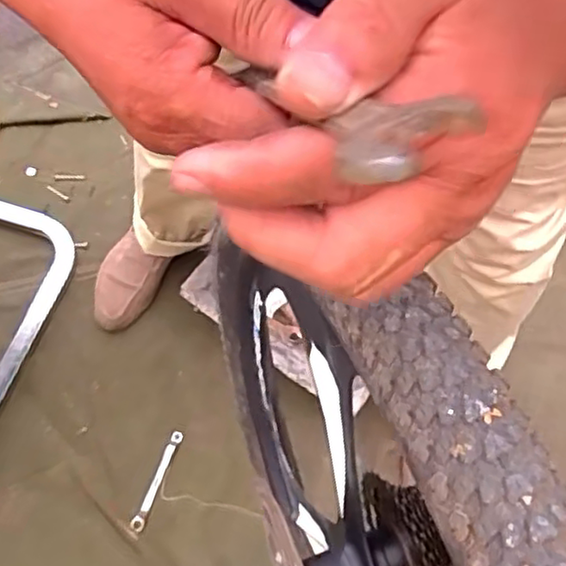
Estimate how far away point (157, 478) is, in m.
0.936
